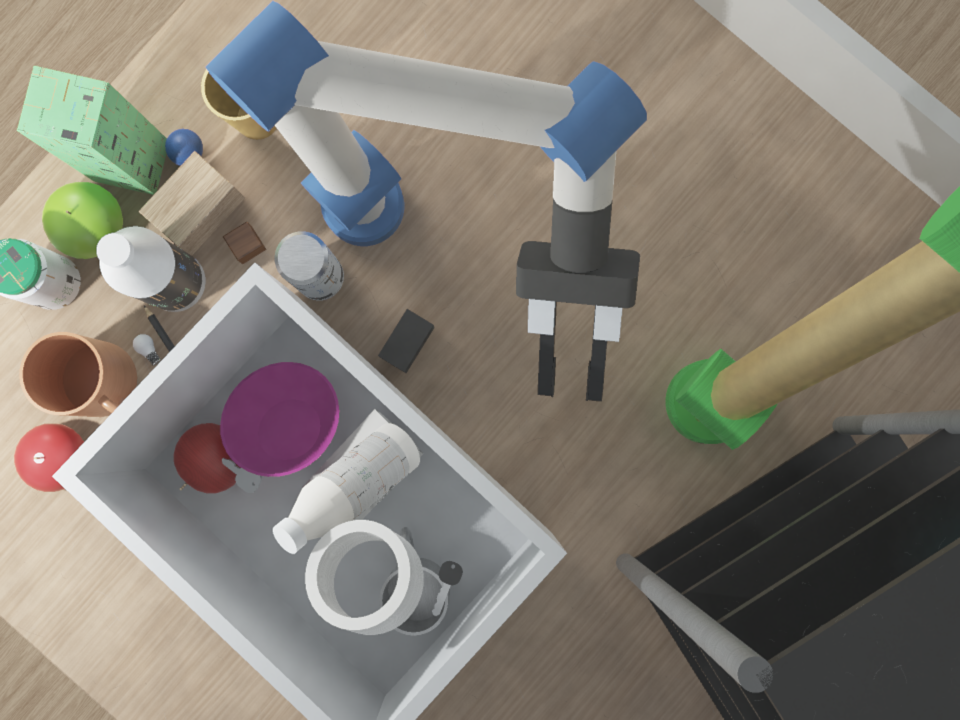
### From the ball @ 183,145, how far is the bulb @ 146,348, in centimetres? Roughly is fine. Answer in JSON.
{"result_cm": 22}

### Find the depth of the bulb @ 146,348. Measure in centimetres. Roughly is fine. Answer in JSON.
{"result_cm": 123}

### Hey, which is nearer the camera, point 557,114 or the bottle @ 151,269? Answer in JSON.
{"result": "point 557,114"}

